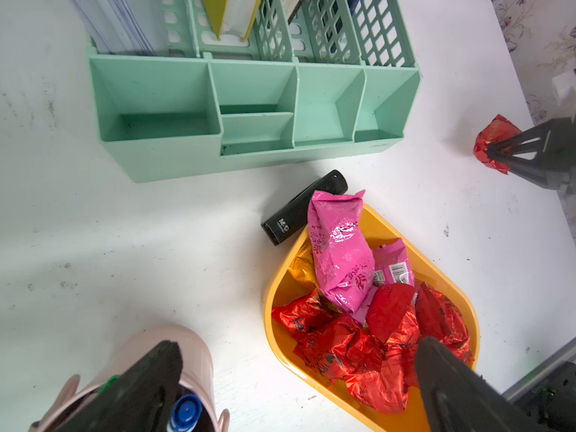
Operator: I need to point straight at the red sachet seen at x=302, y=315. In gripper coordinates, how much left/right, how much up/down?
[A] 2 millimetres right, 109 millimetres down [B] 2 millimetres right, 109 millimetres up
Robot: [A] 2 millimetres right, 109 millimetres down
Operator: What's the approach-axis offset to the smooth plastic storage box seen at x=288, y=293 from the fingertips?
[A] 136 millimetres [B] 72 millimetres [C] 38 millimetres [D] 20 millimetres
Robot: [A] 136 millimetres
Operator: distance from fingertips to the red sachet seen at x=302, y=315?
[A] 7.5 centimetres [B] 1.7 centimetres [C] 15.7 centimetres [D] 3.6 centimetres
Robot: [C] 15.7 centimetres
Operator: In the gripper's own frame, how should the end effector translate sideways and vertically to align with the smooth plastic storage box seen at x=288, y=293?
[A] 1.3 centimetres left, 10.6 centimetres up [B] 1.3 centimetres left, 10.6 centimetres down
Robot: [B] 1.3 centimetres left, 10.6 centimetres down
